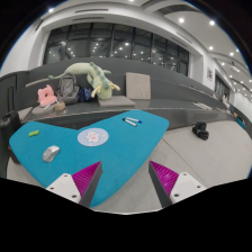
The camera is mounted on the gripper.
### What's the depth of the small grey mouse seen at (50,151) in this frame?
38.2cm

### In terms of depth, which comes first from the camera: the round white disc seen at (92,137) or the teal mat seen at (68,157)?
The teal mat

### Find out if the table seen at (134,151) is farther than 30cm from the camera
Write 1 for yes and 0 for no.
1

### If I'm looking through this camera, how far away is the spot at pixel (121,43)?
233.0cm

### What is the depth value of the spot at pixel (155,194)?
64.5cm

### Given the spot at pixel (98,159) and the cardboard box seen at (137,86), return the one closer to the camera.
The spot at pixel (98,159)

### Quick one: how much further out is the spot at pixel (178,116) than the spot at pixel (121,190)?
86.9cm

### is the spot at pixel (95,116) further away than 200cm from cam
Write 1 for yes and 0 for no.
0

